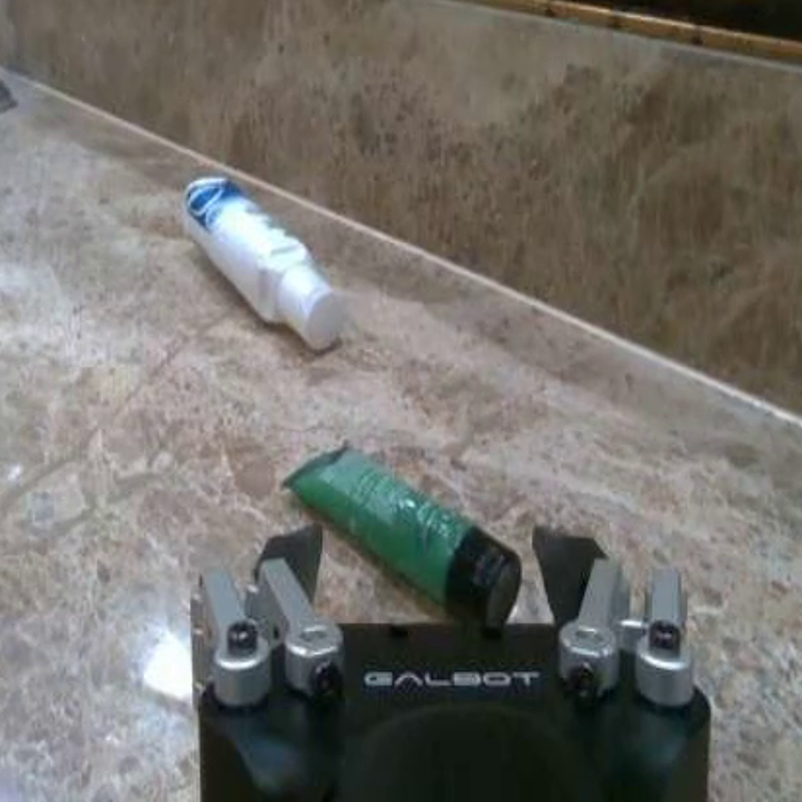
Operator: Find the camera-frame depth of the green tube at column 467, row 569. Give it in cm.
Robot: roughly 21.6 cm
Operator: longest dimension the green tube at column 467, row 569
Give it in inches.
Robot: roughly 3.7 in
